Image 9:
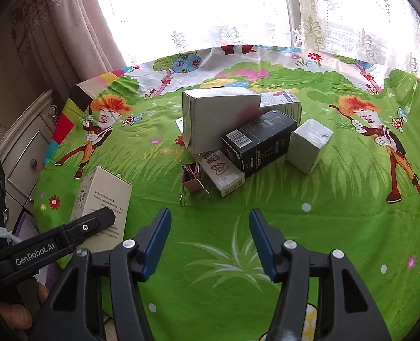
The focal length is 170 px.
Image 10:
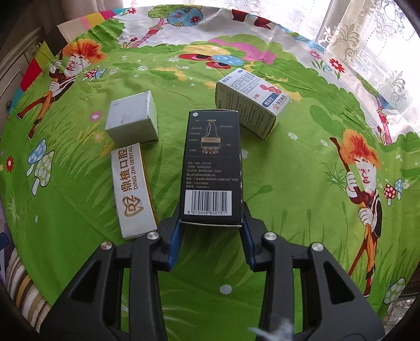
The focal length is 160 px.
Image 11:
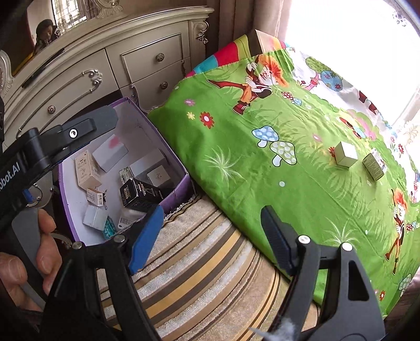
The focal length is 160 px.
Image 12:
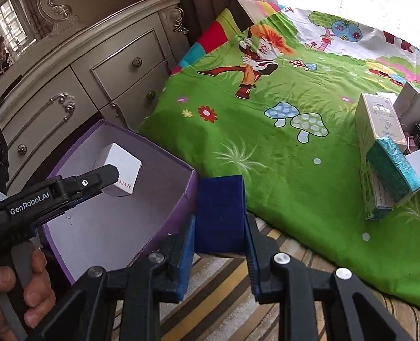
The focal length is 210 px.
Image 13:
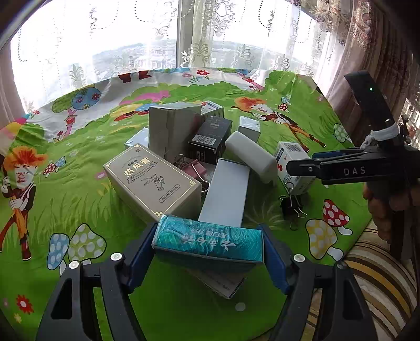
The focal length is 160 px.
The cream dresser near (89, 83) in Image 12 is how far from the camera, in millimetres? Roughly 410 millimeters.
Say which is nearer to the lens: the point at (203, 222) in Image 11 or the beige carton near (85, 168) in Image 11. The point at (203, 222) in Image 11.
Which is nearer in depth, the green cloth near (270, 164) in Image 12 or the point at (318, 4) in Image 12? The green cloth near (270, 164) in Image 12.
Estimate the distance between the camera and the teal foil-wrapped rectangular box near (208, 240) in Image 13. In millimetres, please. Roughly 95 millimeters.
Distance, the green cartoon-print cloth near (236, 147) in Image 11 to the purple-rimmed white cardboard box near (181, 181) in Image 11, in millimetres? Roughly 113 millimeters.
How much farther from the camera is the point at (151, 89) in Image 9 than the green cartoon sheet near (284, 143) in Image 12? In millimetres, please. 192 millimeters.
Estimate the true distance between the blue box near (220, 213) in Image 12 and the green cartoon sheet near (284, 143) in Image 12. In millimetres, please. Roughly 187 millimeters.
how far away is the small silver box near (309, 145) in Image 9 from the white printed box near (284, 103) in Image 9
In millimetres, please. Roughly 83 millimeters.
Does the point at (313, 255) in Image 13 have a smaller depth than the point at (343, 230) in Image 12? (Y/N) Y.
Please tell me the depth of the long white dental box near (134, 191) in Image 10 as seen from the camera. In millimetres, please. Roughly 116 millimeters.
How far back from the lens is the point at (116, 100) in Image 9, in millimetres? Roughly 408 millimeters.
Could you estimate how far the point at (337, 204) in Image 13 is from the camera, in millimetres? Roughly 198 millimeters.
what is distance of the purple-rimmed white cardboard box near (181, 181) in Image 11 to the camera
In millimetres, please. Roughly 239 millimeters.
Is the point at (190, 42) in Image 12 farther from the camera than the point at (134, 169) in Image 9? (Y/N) Y.
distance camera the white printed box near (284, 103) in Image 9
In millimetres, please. Roughly 197 millimeters.
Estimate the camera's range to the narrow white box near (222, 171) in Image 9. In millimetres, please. Roughly 182 millimeters.
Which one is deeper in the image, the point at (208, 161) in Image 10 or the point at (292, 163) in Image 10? The point at (292, 163) in Image 10.
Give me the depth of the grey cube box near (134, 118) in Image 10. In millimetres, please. Roughly 125 millimeters.
